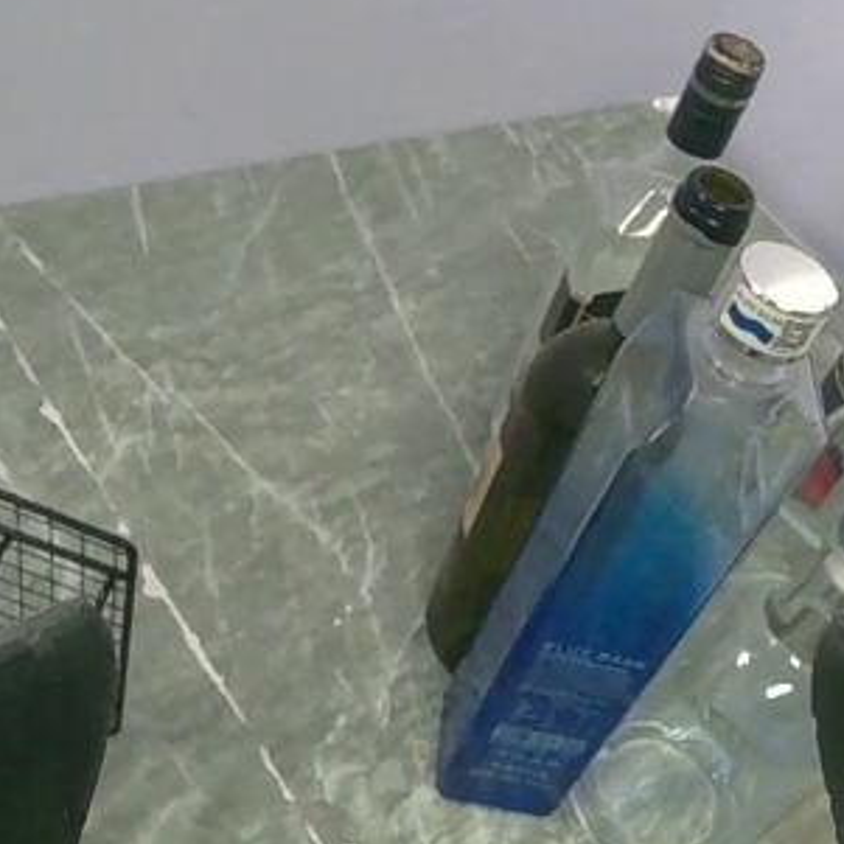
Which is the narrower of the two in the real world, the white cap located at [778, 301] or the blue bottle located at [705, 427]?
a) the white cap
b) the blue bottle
a) the white cap
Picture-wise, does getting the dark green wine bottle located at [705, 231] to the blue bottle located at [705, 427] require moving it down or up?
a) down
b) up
a) down
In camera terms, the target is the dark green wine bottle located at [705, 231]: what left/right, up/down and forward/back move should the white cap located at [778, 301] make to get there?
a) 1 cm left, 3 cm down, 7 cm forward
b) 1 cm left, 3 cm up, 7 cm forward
b) 1 cm left, 3 cm up, 7 cm forward
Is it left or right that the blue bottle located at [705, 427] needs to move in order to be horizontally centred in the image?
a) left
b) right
a) left
